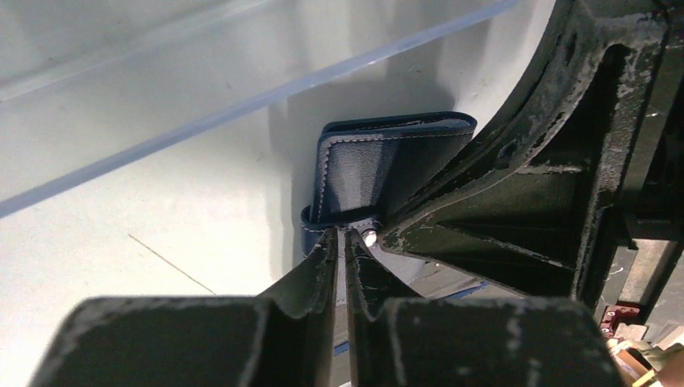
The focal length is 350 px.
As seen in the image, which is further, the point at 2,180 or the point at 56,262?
the point at 56,262

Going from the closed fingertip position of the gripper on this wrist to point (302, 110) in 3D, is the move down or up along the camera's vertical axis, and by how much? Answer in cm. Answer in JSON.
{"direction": "up", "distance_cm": 5.1}

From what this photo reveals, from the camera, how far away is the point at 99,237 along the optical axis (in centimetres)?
12.7

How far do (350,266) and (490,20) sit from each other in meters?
0.117

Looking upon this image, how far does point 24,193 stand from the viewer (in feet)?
0.355

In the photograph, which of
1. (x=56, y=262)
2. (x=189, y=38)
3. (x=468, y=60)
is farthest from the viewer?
(x=468, y=60)

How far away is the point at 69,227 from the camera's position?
0.120 meters

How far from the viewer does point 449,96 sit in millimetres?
158

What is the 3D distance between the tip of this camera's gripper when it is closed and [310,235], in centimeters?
1.3

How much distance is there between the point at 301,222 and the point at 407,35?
0.087 m

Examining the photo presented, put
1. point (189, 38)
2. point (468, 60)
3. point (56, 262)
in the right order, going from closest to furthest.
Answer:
1. point (189, 38)
2. point (56, 262)
3. point (468, 60)

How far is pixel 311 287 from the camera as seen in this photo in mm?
86

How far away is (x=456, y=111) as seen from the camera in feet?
0.531

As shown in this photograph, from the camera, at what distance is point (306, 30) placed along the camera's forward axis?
0.377 feet

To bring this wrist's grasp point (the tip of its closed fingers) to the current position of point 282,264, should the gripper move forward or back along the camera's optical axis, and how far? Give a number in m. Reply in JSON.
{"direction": "forward", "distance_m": 0.028}

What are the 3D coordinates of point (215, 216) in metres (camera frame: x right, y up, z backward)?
(-0.053, -0.009, -0.143)

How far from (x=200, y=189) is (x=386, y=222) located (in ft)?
0.262

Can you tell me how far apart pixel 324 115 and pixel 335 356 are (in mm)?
185

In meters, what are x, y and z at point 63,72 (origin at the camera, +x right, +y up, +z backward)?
(-0.077, 0.033, -0.094)

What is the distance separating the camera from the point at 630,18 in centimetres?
6.6

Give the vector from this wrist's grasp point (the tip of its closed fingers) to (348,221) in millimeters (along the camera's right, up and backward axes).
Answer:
(3, 7, -4)

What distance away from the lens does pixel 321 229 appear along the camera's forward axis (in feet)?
0.489

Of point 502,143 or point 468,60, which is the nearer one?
point 502,143

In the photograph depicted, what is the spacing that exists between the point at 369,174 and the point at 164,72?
81 mm

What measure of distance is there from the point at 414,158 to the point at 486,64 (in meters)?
0.057

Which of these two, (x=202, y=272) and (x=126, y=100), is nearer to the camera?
(x=126, y=100)

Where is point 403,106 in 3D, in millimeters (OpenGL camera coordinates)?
(26, 38, -150)
